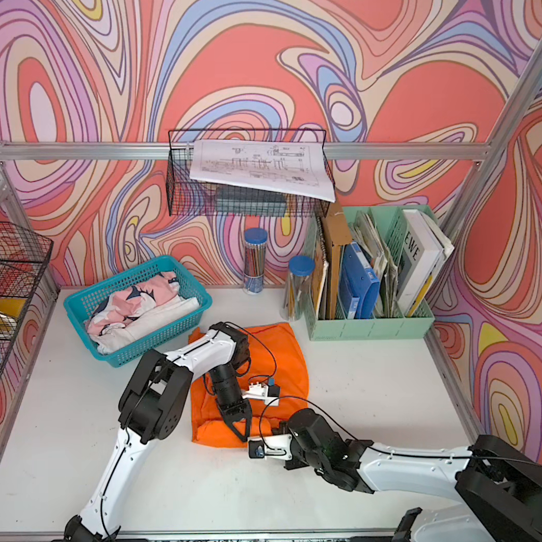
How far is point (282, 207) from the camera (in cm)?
84.4
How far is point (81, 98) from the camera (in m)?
0.844
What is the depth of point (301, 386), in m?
0.980
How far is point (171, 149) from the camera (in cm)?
88.4
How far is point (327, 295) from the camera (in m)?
0.972
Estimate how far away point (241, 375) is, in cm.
88.7
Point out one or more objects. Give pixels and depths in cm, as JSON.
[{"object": "tall clear tube blue lid", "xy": [254, 238], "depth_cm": 109.3}, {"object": "short clear tube blue lid", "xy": [300, 307], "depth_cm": 112.0}, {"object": "green desk organizer", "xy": [373, 286], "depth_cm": 93.5}, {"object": "pink white folded clothes", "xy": [158, 299], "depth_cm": 113.9}, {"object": "white printed paper sheet", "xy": [287, 168], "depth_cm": 84.6}, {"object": "brown cardboard folder", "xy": [336, 224], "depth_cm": 90.3}]
